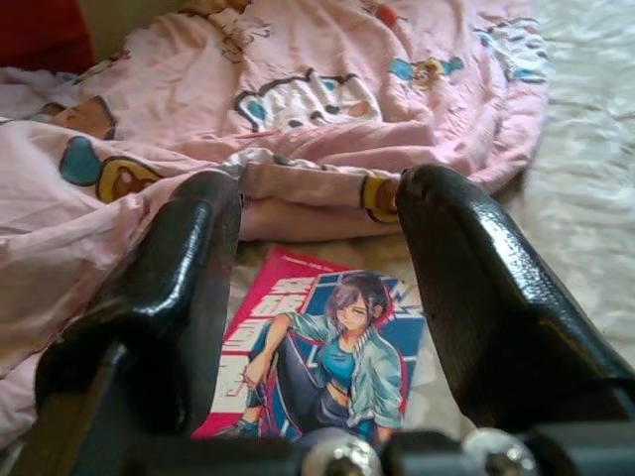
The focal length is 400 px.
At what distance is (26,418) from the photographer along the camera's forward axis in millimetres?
281

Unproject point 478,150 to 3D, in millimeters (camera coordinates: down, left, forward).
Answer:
(-93, -172, 431)

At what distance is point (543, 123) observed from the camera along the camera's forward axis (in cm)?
50.4

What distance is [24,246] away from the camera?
11.67 inches

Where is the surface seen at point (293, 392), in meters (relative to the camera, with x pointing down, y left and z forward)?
(0.111, 0.017, 0.287)

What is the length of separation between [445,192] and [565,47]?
2.483 ft

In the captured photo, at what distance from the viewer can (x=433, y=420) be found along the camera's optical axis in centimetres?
27.5

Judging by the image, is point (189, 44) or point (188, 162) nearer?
point (188, 162)

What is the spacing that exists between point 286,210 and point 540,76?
45.2cm

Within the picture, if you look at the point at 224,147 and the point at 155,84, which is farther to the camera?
the point at 155,84

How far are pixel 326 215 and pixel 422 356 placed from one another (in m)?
0.148

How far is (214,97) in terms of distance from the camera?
559 millimetres

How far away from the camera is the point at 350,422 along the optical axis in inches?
10.74

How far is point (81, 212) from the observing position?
1.141 ft

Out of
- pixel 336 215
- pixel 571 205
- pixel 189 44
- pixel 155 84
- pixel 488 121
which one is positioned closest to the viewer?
pixel 336 215

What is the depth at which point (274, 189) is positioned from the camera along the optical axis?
1.205ft

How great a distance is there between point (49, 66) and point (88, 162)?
465mm
